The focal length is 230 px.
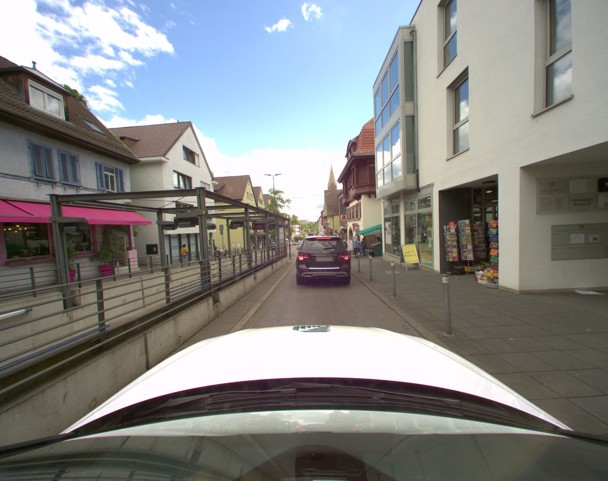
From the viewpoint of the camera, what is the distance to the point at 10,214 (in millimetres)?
8198

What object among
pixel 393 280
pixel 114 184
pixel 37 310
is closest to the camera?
pixel 37 310

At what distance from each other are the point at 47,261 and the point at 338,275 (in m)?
12.9

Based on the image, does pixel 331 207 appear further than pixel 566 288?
Yes

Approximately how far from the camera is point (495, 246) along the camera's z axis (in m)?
6.17

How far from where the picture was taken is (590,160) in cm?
500

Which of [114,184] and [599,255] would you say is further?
[114,184]

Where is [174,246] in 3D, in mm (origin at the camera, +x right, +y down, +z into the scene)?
(-11566, 628, 19646)

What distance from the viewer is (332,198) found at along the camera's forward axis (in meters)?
59.7

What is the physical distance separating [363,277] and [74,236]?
60.8ft

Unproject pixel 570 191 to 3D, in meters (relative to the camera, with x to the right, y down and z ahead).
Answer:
(6.04, -1.09, 5.25)

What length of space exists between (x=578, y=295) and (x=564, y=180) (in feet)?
8.41

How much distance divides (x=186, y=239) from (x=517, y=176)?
23035 millimetres

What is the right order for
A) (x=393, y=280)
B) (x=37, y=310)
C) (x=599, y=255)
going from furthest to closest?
(x=393, y=280), (x=599, y=255), (x=37, y=310)

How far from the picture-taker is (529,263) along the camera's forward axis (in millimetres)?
5365

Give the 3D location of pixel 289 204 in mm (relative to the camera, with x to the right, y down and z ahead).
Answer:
(-2024, -3724, 24681)

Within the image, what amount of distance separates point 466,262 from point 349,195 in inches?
768

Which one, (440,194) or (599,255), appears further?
(440,194)

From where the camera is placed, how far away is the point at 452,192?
27.8 feet

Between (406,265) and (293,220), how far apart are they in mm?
13752

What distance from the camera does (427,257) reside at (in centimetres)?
1029

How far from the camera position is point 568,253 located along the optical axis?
5326 millimetres

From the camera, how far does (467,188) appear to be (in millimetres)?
8424
